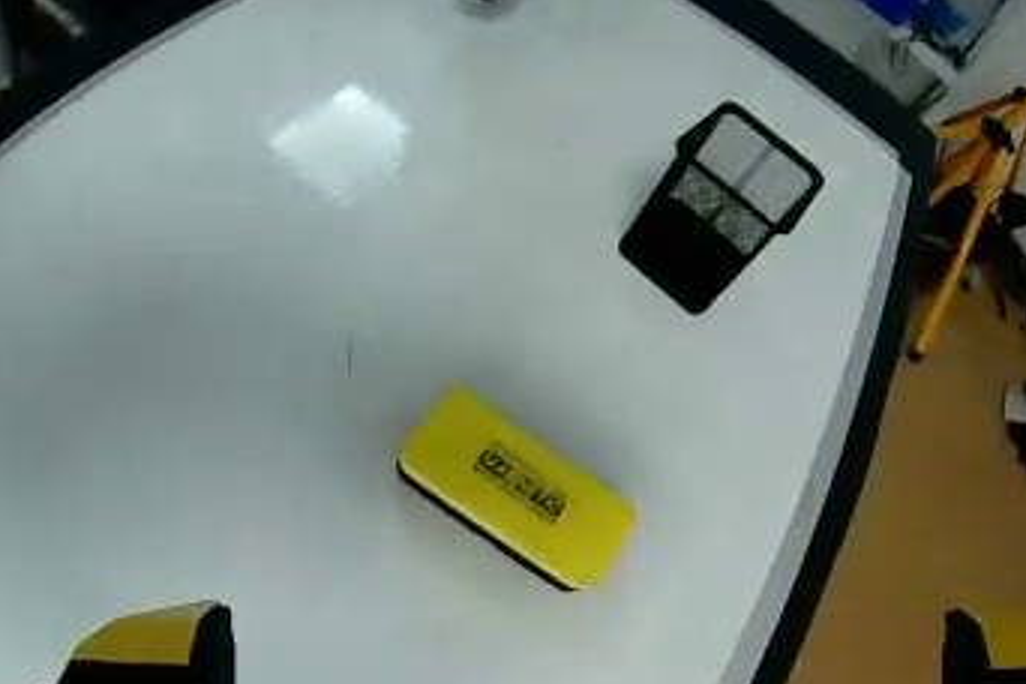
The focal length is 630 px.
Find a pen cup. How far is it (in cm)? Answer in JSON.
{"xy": [715, 205], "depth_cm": 34.1}
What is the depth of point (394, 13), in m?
0.45
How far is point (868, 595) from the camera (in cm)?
126.2
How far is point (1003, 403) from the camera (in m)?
1.76
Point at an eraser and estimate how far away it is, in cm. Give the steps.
Pixel: (514, 487)
Edges: (421, 424), (616, 559)
Span in the image = sqrt((616 - 421)^2 + (559 - 424)^2) = 237 px
Physical span ≈ 10.8 cm
Depth = focal length * physical span / span in the image = 630 * 10.8 / 237 = 28.7 cm
